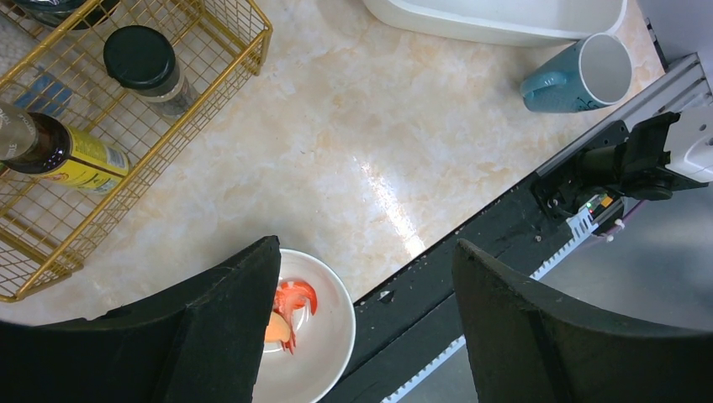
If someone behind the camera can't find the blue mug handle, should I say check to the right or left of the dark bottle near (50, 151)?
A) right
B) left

A

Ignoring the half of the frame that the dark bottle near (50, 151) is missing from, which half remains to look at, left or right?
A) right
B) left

B

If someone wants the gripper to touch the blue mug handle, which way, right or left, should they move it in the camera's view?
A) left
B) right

B

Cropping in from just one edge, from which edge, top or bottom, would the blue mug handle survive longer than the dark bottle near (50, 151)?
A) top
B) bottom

B

